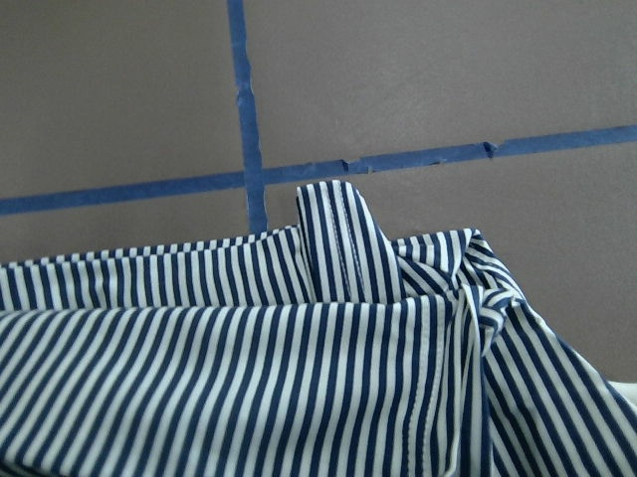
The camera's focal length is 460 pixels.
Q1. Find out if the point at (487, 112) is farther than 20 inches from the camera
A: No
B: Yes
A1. A: No

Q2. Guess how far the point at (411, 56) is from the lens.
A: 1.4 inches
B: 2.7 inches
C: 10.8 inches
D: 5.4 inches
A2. C: 10.8 inches

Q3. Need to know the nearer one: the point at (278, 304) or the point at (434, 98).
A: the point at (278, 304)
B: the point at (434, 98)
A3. A: the point at (278, 304)

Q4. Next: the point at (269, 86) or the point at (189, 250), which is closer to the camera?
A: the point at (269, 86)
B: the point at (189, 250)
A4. B: the point at (189, 250)

